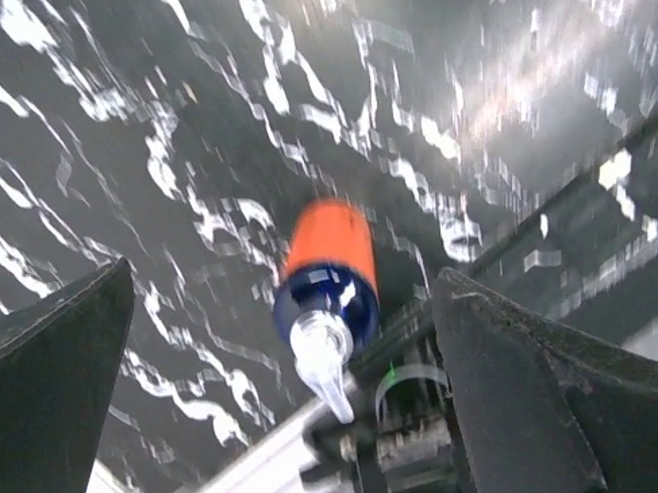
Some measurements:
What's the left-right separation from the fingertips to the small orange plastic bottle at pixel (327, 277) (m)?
That's 0.022 m to the right.
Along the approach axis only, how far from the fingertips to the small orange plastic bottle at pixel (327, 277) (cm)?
6.4 cm from the fingertips.
